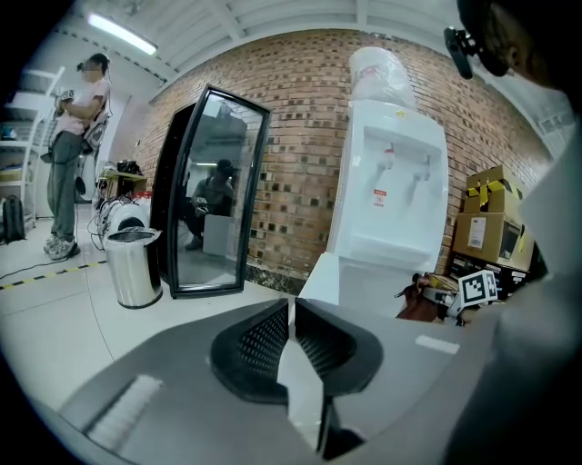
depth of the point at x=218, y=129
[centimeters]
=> 51.0
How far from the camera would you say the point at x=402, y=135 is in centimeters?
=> 25.6
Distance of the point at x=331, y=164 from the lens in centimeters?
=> 68.2
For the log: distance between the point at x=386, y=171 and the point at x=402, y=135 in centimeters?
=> 11.2
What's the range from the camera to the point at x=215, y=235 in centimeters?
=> 61.0
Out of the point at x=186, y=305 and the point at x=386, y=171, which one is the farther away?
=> point at x=186, y=305
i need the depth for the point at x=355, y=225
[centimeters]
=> 31.6
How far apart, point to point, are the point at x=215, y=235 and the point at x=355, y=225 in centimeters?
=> 59.9
